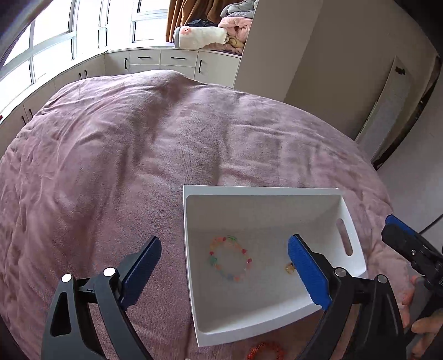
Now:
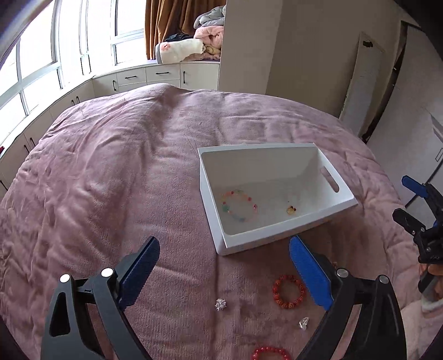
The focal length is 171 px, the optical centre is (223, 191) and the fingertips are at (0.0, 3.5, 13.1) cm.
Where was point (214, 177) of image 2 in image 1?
[201, 222]
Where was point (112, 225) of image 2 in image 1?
[78, 254]
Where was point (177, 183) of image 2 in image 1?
[155, 216]
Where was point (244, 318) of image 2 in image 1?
out of view
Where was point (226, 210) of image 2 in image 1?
[213, 263]
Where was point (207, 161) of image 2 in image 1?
[191, 205]
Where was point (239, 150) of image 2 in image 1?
[238, 196]
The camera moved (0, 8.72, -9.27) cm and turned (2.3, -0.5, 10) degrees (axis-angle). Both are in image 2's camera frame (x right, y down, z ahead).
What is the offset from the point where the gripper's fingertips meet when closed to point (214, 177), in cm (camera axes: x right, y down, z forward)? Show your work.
In image 1: (201, 222)
Lens distortion: small
With the camera's turn undone = (201, 222) rotated by (-2.3, 0.5, -10) degrees = (209, 232)
Shift in y = 232 - 177 = 55 px
Pixels from centre = 232 - 191 = 41 px
Depth = (focal length * move down - pixels from centre * move ahead) / shift = (171 * 8.72 - 41 * (-9.27)) / 55 = (1491.12 - (-380.07)) / 55 = 1871.19 / 55 = 34.0 cm
Right of the camera = (x - centre x) * depth / focal length = (214 - 223) * 34.0 / 171 = -1.8 cm
Down from the camera = (y - centre y) * depth / focal length = (177 - 191) * 34.0 / 171 = -2.8 cm
Offset = (right, down, depth) - fingertips = (-1.8, -2.8, 34.0) - (0.0, 3.5, 13.1) = (-1.8, -6.3, 20.9) cm
Is that point where the fingertips would close? no
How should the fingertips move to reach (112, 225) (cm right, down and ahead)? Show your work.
In image 1: (78, 254)
Lens distortion: too large to triangulate
Depth by eye ≈ 27.5 cm
Right of the camera ≈ -21.5 cm
Down from the camera ≈ 6.6 cm
Offset = (right, down, depth) - fingertips = (-21.5, 6.6, 27.5) - (0.0, 3.5, 13.1) = (-21.5, 3.1, 14.4) cm
Is that point where the fingertips would close? no
